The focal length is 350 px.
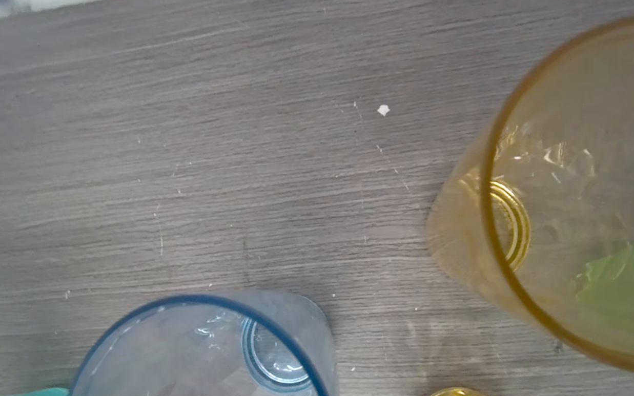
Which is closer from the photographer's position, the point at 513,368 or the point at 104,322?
the point at 513,368

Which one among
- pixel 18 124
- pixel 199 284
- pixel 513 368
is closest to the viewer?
pixel 513 368

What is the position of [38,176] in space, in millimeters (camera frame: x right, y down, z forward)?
(-217, -15, 269)

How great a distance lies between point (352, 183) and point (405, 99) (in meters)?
0.065

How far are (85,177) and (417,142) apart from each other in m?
0.247

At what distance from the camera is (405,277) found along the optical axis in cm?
22.2

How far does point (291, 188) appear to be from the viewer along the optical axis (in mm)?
242

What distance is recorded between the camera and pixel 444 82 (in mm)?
241

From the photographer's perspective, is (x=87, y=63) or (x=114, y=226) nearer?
(x=114, y=226)

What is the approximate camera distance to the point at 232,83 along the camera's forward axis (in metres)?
0.261

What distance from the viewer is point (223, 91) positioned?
261 mm

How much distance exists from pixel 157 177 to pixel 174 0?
0.130 meters

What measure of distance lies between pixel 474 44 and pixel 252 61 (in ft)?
0.507

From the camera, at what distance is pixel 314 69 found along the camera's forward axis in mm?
255

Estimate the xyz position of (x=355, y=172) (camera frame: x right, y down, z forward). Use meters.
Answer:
(0.026, -0.015, 0.238)

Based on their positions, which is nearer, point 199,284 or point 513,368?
point 513,368

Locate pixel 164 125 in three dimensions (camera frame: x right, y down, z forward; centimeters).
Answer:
(-11.5, -4.9, 26.3)

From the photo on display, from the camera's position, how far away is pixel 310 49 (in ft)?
0.846

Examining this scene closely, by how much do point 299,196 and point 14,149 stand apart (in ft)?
0.765

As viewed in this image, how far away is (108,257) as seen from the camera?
0.822 feet

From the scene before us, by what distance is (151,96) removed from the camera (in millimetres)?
268

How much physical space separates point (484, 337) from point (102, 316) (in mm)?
265

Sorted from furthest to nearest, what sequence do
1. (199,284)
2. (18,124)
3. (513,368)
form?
(18,124), (199,284), (513,368)
